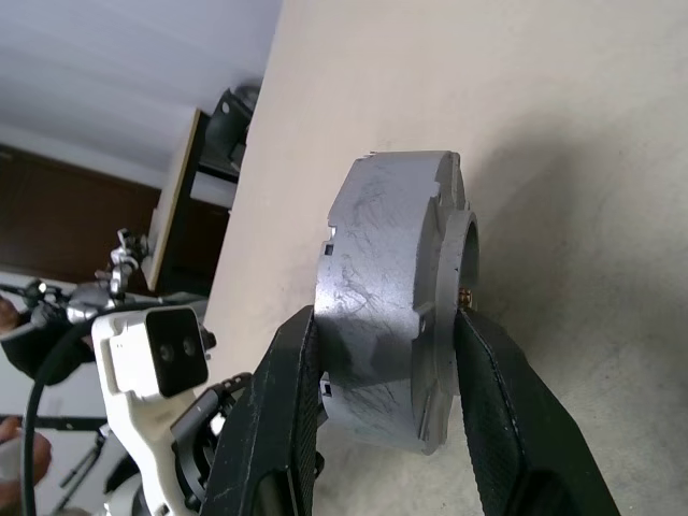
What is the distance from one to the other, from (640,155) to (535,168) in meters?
0.037

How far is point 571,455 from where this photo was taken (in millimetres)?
62

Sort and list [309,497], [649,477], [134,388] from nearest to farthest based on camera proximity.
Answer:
[309,497]
[649,477]
[134,388]

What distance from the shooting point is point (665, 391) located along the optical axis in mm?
104

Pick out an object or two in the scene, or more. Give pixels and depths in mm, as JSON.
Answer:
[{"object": "closed motor housing", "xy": [391, 324], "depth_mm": 88}]

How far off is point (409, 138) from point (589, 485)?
212mm

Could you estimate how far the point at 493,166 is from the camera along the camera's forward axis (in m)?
0.179

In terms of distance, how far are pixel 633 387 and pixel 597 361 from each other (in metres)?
0.011

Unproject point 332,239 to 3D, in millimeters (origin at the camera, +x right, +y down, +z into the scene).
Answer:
(-1, -4, 94)

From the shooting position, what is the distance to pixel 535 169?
159 mm

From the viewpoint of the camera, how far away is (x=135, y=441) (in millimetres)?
176

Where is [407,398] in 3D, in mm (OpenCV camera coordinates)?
(15, 30, 90)

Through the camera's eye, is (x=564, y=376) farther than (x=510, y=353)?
Yes

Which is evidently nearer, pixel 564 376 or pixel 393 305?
pixel 393 305

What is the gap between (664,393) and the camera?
0.104m

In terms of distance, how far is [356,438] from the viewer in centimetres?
10.1

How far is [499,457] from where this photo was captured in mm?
69

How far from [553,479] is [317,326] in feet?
0.168
